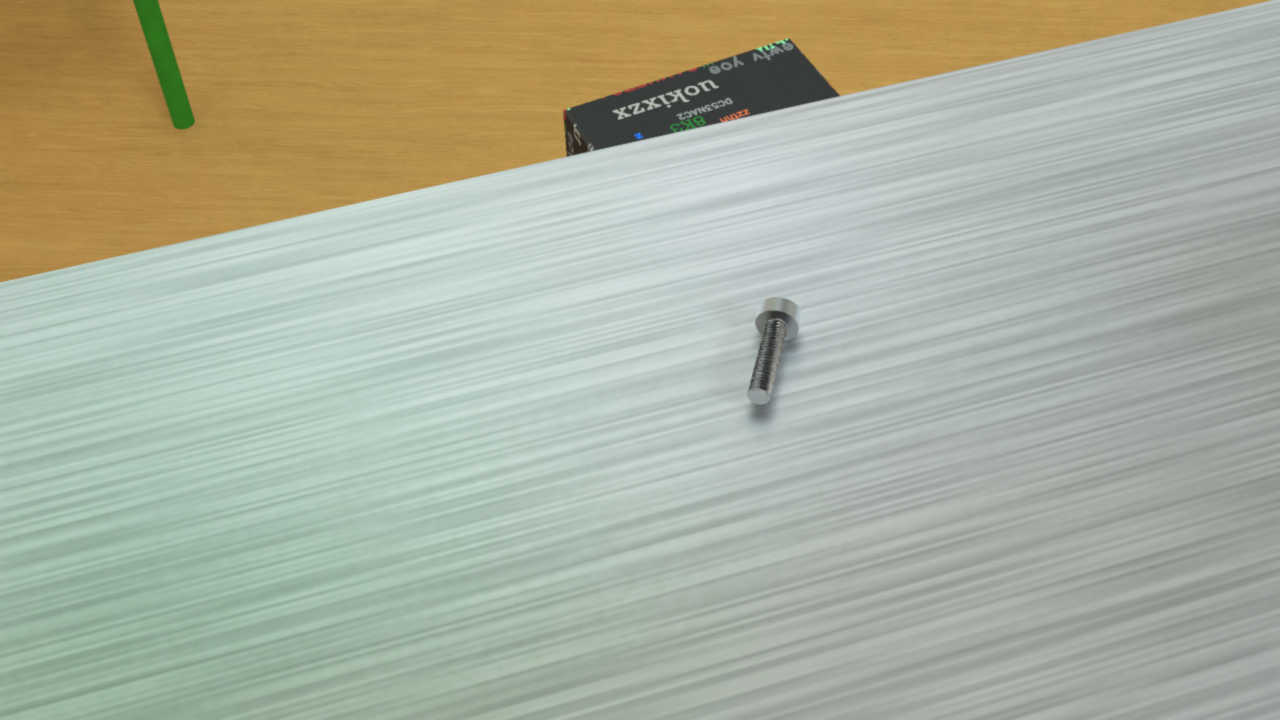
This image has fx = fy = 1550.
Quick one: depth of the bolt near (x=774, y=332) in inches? 10.3 inches
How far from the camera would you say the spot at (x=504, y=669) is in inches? 9.0 inches
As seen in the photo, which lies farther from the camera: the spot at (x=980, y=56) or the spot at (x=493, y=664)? The spot at (x=980, y=56)
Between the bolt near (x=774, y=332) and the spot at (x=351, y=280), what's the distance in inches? 3.1 inches
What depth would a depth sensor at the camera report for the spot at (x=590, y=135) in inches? 15.3 inches
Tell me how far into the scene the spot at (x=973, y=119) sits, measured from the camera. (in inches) 12.1 inches
